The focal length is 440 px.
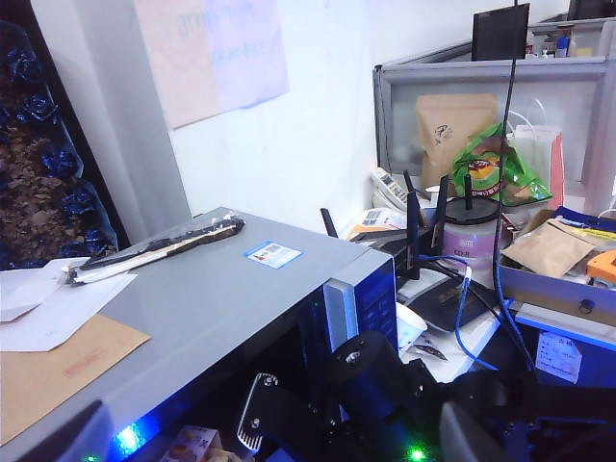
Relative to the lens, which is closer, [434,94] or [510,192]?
[510,192]

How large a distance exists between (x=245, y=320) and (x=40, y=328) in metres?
0.207

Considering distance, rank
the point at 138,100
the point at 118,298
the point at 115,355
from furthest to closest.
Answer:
the point at 138,100 → the point at 118,298 → the point at 115,355

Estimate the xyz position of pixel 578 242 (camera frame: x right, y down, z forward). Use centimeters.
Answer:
(50.4, 1.9, 84.3)

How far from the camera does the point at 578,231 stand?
88.1 cm

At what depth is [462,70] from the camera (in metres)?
1.159

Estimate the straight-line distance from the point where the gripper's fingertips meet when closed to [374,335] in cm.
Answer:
27.4

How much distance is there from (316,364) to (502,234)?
2.153 ft

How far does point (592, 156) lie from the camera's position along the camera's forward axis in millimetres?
1053

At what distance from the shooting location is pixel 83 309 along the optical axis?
1.511 ft

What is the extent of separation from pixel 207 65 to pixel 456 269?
24.07 inches

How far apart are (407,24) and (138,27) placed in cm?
103.8

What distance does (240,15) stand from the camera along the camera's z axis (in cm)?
78.3

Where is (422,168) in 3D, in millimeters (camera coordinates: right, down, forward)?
(309, -185, 1275)

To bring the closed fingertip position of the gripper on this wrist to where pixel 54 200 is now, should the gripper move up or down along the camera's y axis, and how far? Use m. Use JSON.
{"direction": "up", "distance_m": 0.086}

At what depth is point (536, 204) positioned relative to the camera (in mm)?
1045

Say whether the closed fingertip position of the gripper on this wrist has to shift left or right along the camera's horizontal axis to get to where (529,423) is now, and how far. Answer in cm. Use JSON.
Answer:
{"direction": "right", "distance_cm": 15.3}

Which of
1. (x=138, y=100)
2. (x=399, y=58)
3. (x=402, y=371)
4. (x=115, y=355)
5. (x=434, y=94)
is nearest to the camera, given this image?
(x=402, y=371)

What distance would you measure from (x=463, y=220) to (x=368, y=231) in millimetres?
237

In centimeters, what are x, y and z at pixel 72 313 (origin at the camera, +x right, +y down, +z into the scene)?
(-25.3, 8.4, 45.6)

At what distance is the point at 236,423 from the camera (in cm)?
36.3

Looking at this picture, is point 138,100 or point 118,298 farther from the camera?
point 138,100

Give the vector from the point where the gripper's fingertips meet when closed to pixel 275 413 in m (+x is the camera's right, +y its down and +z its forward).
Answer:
(-0.026, 0.119, 0.284)

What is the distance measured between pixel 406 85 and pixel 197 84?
2.406ft

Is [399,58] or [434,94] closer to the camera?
[434,94]

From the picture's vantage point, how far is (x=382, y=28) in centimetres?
133.5

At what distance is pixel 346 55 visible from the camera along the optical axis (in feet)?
3.416
